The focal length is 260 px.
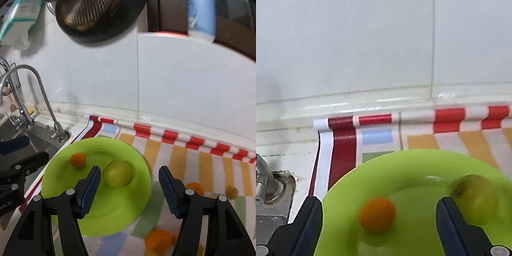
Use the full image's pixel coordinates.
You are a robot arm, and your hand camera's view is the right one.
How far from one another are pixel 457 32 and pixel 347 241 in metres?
0.26

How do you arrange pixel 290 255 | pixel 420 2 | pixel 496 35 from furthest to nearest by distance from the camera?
1. pixel 496 35
2. pixel 420 2
3. pixel 290 255

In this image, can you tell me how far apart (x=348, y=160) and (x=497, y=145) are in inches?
7.74

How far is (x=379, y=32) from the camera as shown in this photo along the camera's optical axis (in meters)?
0.28

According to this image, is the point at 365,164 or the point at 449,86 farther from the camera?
the point at 449,86

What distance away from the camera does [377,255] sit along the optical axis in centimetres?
21.5

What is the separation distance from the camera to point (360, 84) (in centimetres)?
32.6

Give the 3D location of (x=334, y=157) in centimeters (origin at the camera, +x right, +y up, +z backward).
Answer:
(-6.3, -3.8, -32.8)

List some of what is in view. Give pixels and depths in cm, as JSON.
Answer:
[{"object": "green apple", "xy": [476, 199], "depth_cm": 21.3}]

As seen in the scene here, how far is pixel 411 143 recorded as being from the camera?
339 mm

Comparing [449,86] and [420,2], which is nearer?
[420,2]

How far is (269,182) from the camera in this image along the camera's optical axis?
0.29 meters

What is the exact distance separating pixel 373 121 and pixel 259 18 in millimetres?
189

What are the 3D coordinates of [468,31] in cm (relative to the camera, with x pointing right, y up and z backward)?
(10.2, 11.6, -28.7)

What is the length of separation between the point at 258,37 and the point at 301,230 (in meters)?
0.26

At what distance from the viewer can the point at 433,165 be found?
0.29 meters

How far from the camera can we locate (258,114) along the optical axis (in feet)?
1.10

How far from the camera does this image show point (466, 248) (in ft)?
0.26
